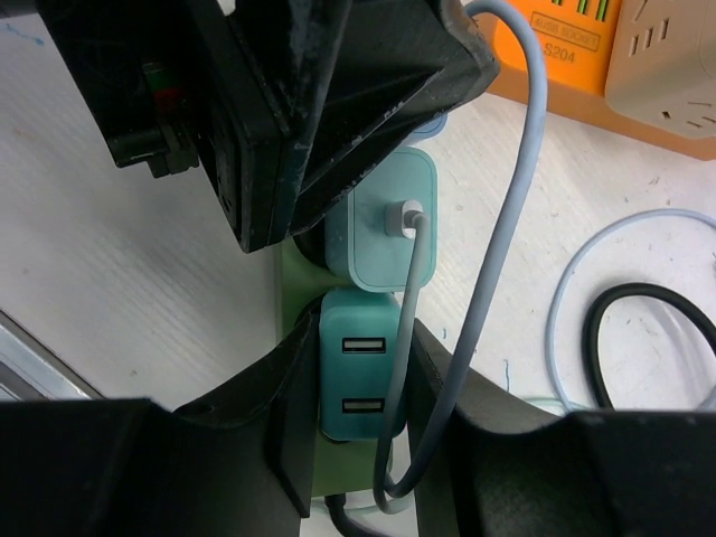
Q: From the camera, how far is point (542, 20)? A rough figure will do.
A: Point (542, 20) sits about 18 cm away.
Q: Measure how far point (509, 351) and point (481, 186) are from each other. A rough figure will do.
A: Just about 9 cm.
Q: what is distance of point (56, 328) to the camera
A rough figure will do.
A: It's roughly 18 cm from the lens.
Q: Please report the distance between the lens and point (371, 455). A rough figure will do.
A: Point (371, 455) sits about 16 cm away.
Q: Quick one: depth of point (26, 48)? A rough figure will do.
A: I'd say 17 cm.
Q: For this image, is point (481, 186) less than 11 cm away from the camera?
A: No
